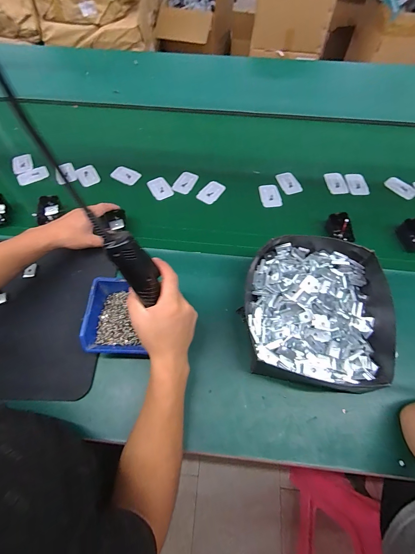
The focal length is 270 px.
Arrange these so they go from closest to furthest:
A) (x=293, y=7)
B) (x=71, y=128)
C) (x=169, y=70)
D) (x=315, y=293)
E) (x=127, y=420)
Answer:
(x=127, y=420) < (x=315, y=293) < (x=71, y=128) < (x=169, y=70) < (x=293, y=7)

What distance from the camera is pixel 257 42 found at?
1458 millimetres

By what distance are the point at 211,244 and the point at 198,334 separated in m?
0.198

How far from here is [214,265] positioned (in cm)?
53.9

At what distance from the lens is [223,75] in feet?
2.840

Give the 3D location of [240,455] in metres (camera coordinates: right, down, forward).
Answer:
(0.048, 0.259, 0.390)

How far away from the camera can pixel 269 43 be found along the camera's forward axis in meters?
1.447

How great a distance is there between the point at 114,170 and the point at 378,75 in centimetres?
89.8

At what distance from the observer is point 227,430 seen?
41.0 centimetres

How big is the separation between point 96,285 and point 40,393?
190 millimetres

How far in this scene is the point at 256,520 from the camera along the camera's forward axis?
2.967 feet

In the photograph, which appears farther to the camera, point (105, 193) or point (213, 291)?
point (105, 193)

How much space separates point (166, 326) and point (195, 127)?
63.0cm

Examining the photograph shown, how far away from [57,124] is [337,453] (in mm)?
1032

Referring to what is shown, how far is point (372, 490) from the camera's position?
73.3 cm

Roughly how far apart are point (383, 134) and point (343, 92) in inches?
8.82

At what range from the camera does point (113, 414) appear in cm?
41.7

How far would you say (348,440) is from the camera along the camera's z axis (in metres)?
0.400

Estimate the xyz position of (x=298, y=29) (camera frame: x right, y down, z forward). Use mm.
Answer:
(463, -1264, 1376)

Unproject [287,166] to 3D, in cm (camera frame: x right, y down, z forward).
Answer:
(20.4, -28.2, 69.1)

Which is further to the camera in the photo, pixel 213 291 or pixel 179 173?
pixel 179 173

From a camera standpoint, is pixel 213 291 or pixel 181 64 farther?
pixel 181 64

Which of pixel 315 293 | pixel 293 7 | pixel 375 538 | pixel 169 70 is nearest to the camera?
pixel 315 293
